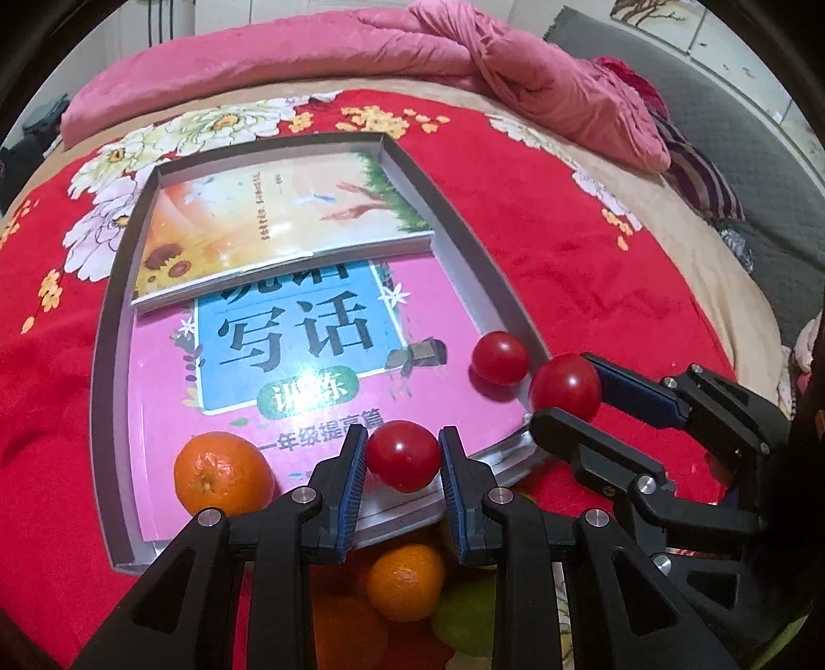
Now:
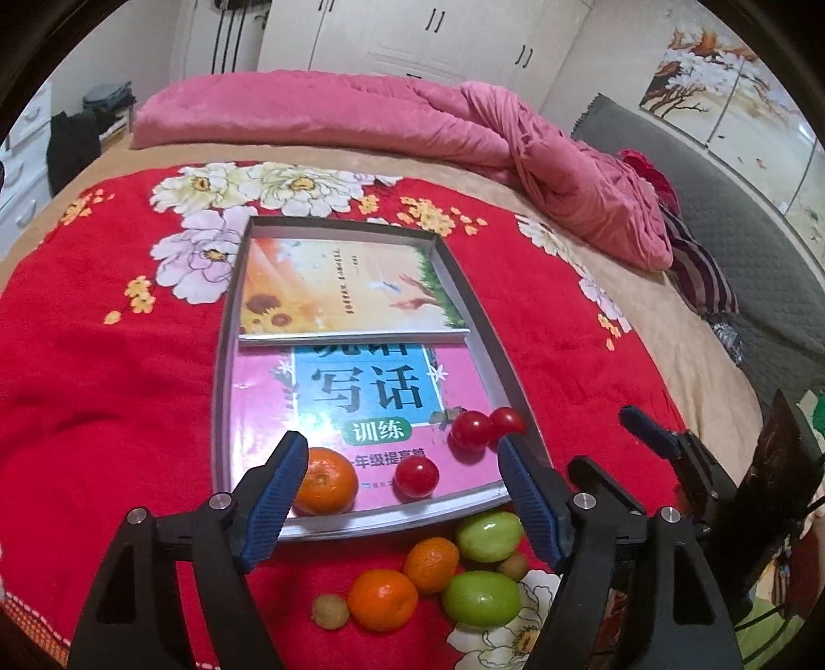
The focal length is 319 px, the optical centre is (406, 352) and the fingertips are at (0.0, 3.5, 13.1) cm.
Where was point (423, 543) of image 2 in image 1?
[388, 557]
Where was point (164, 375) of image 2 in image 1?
[70, 373]
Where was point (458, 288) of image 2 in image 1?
[416, 186]
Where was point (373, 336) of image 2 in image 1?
[296, 261]
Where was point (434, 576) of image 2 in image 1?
[407, 603]
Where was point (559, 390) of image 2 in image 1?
[569, 302]
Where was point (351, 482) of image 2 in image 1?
[257, 479]
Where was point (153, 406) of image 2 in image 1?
[71, 409]
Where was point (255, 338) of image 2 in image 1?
[146, 300]
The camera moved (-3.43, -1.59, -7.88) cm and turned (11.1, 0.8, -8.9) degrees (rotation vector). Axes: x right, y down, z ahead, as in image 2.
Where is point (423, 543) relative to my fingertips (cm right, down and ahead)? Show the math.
In image 1: (388, 557)
Lens distortion: large, but it mostly cancels out here
With the camera's turn undone = (388, 557) rotated by (-11.1, -0.8, 8.9) degrees = (338, 651)
Disparity in y = 651 - 543 = 108 px
Pixels from centre = 651 - 352 = 299 px
Depth = (focal length × move down - pixels from centre × move ahead) / disparity = (319 × (-1.59) - 299 × (-7.88)) / 108 = (-507.21 - (-2356.12)) / 108 = 1848.91 / 108 = 17.1 cm
Right of the camera ≈ 1.0 cm
Down from the camera ≈ 11.7 cm
From the fingertips = (right, down, depth) - fingertips = (1.0, 11.7, 17.1) - (0.0, 3.5, 13.1) = (1.0, 8.2, 4.0) cm
Would closing now pinch that exact spot? no
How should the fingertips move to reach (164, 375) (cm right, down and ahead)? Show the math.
In image 1: (70, 373)
Lens distortion: too large to triangulate
Depth by eye ≈ 18.8 cm
Right of the camera ≈ -18.1 cm
Down from the camera ≈ 1.7 cm
From the fingertips = (right, down, depth) - fingertips = (-18.1, 1.7, 18.8) - (0.0, 3.5, 13.1) = (-18.1, -1.8, 5.7) cm
Would closing now pinch that exact spot? no
